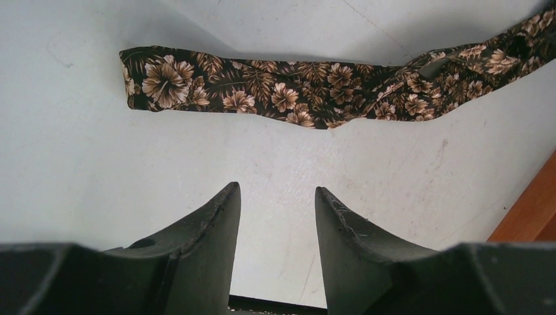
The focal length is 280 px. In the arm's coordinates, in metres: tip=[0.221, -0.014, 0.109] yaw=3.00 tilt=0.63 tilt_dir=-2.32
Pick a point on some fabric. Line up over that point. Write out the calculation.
Fabric: pixel (309, 94)
Where the gripper would land: (230, 137)
Error right in the picture ≈ 0.063 m
Error up in the picture ≈ 0.034 m
Picture right, in the arm's axes = (cos(yaw), sin(yaw)) = (cos(3.00), sin(3.00)) = (-0.990, 0.141)
Picture up, in the arm's axes = (-sin(yaw), cos(yaw)) = (-0.141, -0.990)
Move = error right × picture right + error up × picture up = 0.063 × (-0.990, 0.141) + 0.034 × (-0.141, -0.990) = (-0.067, -0.025) m
Goal = tip + move = (0.221, -0.014) + (-0.067, -0.025) = (0.154, -0.039) m
Length of the move = √((-0.067)² + (-0.025)²) = 0.072 m
Already lined up (within 0.02 m)? 0.072 ≥ 0.02, so no
